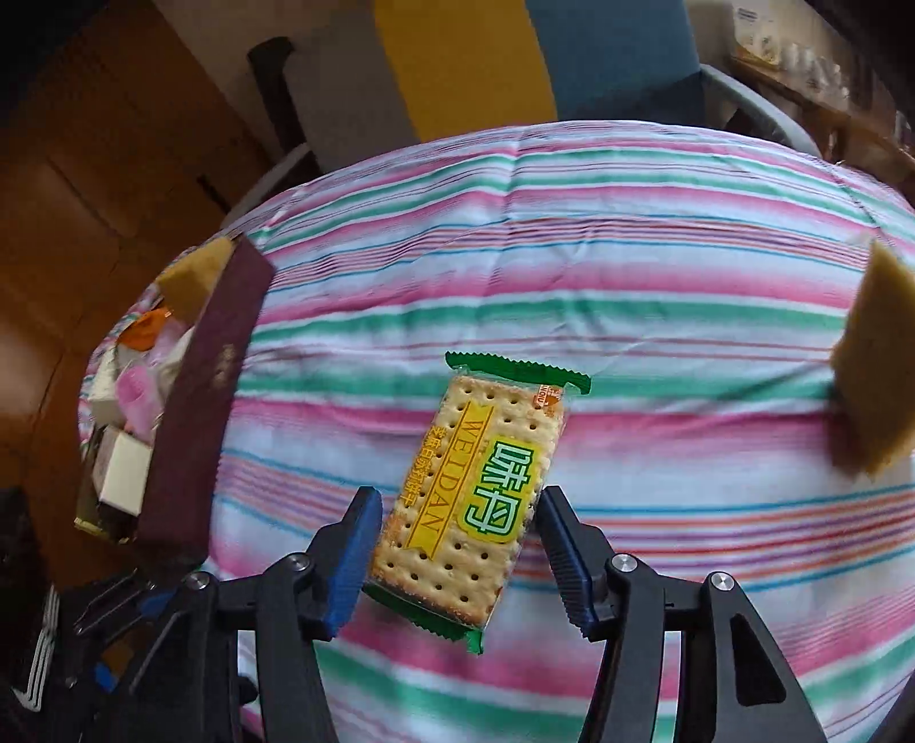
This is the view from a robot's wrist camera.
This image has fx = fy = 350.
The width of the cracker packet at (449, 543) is 1.9 inches.
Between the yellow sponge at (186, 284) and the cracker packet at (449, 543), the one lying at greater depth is the yellow sponge.
